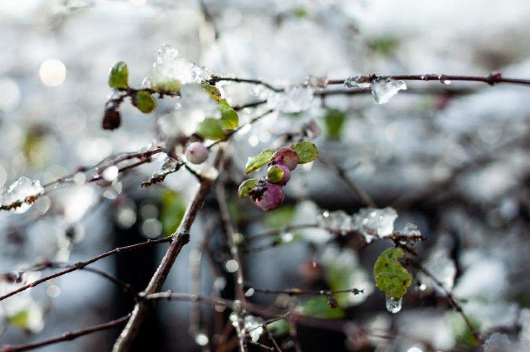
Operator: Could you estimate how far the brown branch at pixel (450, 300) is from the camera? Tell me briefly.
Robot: About 306 millimeters from the camera.
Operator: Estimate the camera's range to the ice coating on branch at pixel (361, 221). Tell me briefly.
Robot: The camera is 309 millimeters from the ice coating on branch at pixel (361, 221).
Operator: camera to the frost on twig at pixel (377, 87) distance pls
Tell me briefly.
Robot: That's 265 millimeters.
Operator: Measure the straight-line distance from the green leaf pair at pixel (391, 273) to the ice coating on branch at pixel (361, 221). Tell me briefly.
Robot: approx 39 millimeters
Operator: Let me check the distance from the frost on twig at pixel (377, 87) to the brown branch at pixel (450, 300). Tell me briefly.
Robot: Approximately 104 millimeters.
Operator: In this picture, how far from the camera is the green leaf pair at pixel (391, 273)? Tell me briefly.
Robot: 275 millimeters.
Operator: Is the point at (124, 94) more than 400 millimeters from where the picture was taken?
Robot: no
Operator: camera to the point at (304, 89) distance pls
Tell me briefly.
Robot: Close to 299 millimeters.
